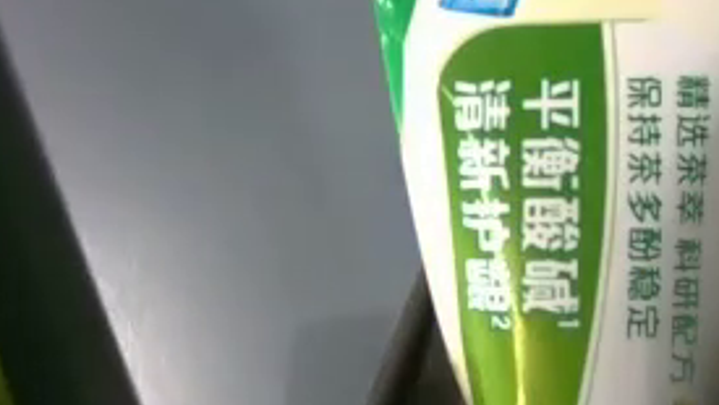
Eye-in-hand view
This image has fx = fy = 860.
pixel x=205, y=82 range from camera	0.180 meters.
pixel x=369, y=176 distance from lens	0.177 meters.
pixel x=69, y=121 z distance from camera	0.176 meters.
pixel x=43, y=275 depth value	0.169 meters.
